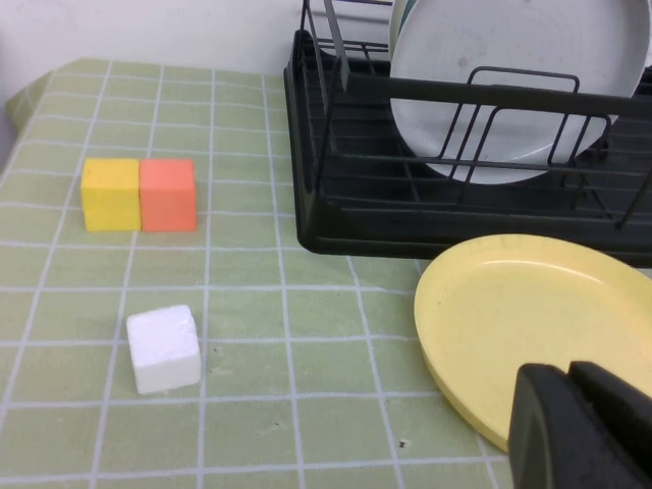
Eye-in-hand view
Operator: For the white cube at x=164, y=349, is its width over 1 centimetre? (Y/N)
Robot: Y
Operator: what depth is the white cube at x=164, y=349 at
A rough figure will do.
Robot: approx. 34 centimetres
